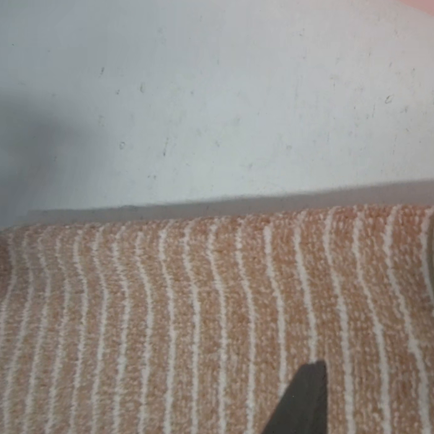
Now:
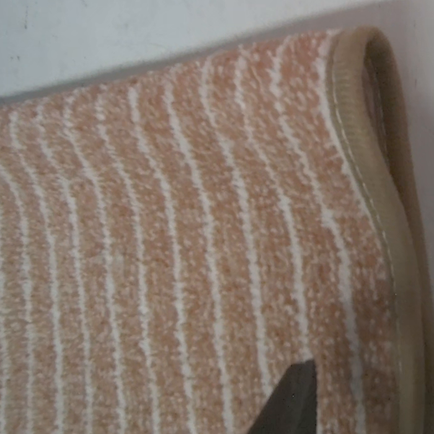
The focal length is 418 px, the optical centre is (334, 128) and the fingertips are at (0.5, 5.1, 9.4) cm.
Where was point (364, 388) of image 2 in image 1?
out of view
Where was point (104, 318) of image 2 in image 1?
[214, 408]
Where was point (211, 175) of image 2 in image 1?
[320, 299]
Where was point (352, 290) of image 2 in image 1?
[429, 406]
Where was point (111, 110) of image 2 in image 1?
[248, 242]
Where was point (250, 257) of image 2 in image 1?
[345, 369]
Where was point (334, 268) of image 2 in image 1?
[415, 386]
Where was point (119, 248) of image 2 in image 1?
[234, 349]
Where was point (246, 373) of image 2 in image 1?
out of view
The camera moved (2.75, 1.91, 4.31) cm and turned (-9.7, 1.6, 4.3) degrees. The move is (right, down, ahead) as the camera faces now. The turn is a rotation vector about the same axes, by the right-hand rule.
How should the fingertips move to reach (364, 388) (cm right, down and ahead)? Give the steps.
Same point in image 1: out of view, so can't triangulate
Estimated depth ≈ 10.0 cm
Right of the camera ≈ 0.7 cm
Down from the camera ≈ 5.8 cm
Offset = (right, down, depth) - fingertips = (0.7, 5.8, 10.0) - (0.5, 5.1, 9.4) = (0.2, 0.7, 0.6) cm
Between the fingers? yes
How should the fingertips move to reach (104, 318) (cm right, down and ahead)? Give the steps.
Same point in image 1: (214, 408)
Lens distortion: small
With the camera's turn undone = (214, 408) rotated by (9.7, -1.6, -4.3) degrees = (230, 324)
Parallax in x = 230 - 104 = 126 px
Pixels from centre = 230 - 334 = -104 px
Depth = (focal length × move right - pixels from centre × move ahead) / parallax = (418 × 2.75 - (-104) × 4.31) / 126 = (1149.5 - (-448.24)) / 126 = 1597.74 / 126 = 12.7 cm
Right of the camera ≈ -7.0 cm
Down from the camera ≈ 5.4 cm
Offset = (right, down, depth) - fingertips = (-7.0, 5.4, 12.7) - (0.5, 5.1, 9.4) = (-7.5, 0.3, 3.3) cm
Between the fingers? no
